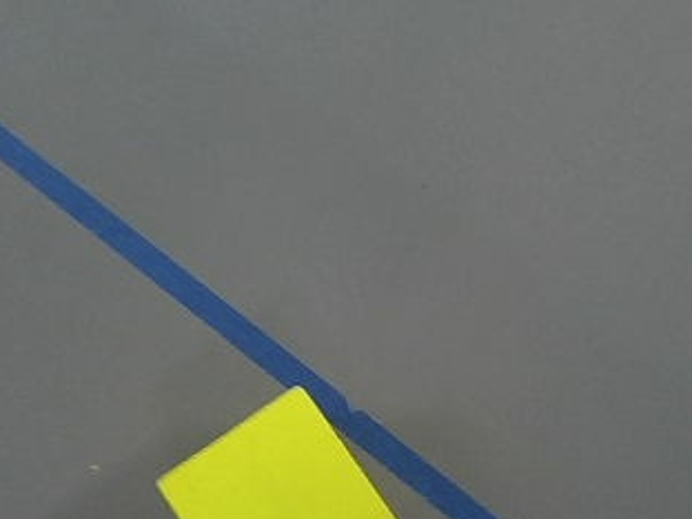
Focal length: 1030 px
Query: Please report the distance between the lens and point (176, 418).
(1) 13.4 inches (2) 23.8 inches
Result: 1
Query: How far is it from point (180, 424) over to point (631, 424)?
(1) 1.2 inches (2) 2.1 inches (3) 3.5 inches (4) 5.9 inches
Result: 4
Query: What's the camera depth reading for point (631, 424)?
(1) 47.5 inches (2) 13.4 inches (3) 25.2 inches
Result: 2
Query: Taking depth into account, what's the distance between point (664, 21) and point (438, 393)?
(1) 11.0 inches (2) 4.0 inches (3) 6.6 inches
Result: 3
